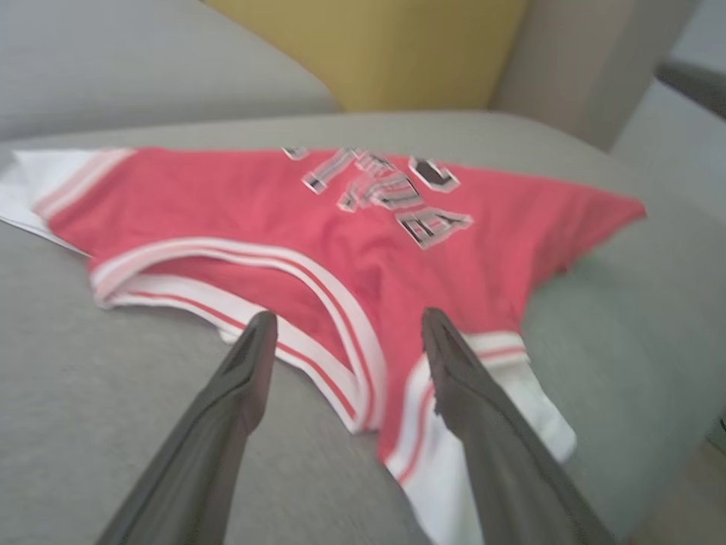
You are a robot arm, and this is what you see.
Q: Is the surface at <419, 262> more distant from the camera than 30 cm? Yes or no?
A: no
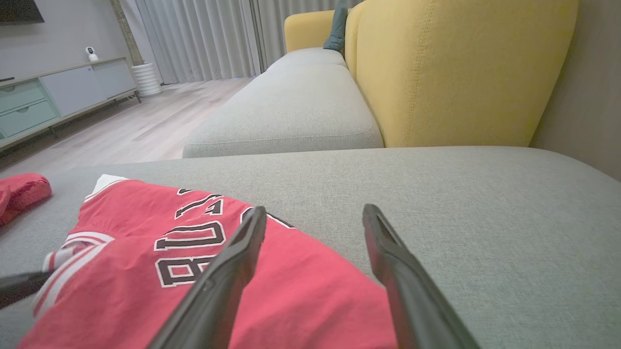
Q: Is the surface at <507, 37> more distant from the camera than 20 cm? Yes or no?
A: yes
